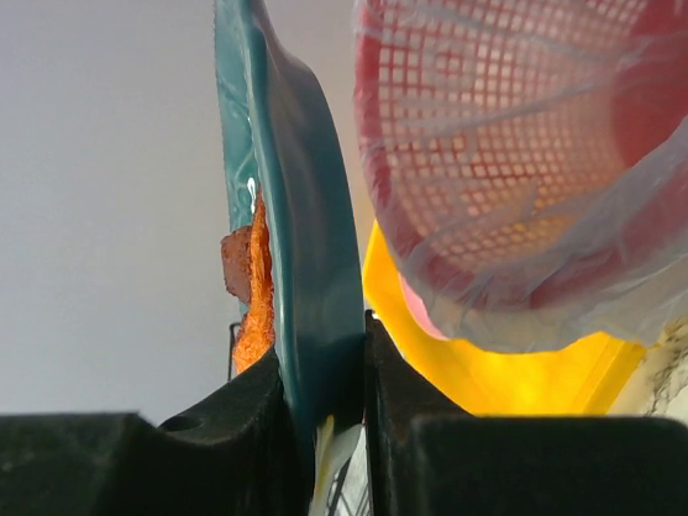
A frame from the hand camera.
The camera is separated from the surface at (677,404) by 344 mm.
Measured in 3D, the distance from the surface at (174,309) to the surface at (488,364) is 417 mm.
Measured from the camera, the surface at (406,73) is 312 mm away.
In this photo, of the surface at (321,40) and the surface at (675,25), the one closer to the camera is the surface at (675,25).
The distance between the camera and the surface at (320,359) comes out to 105 mm.
